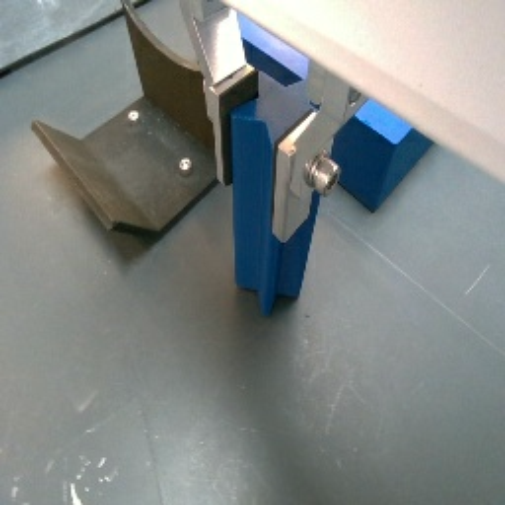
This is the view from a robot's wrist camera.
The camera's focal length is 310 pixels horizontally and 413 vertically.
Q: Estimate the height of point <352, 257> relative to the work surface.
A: about 0 millimetres
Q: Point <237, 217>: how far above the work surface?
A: about 54 millimetres
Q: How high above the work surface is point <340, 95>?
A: about 126 millimetres
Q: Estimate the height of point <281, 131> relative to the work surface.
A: about 100 millimetres
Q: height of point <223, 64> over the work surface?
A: about 112 millimetres
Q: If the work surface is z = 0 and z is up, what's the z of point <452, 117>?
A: about 142 millimetres
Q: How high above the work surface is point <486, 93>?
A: about 146 millimetres
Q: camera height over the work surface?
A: about 179 millimetres
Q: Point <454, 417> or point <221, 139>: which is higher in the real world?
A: point <221, 139>
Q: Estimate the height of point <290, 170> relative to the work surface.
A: about 97 millimetres
